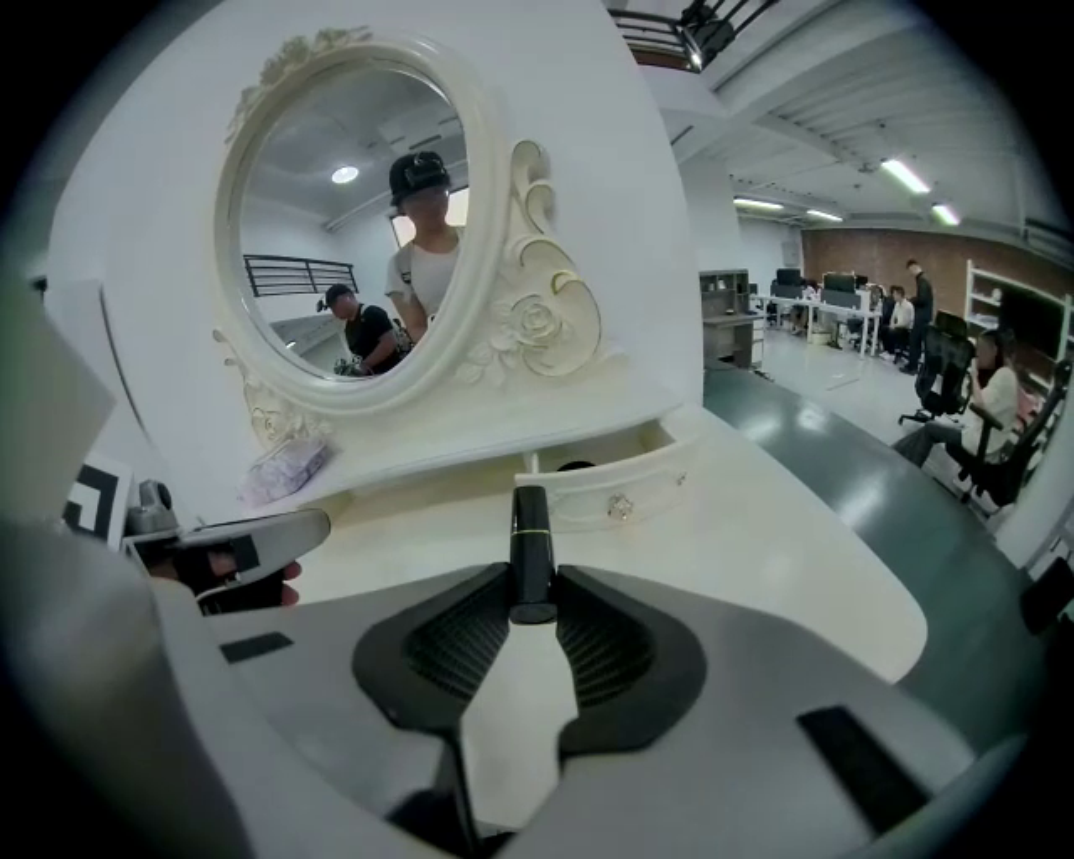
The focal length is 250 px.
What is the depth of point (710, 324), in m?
2.637
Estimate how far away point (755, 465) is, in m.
0.240
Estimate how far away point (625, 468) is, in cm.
20.2
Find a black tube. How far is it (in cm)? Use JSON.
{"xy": [531, 520], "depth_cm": 12.2}
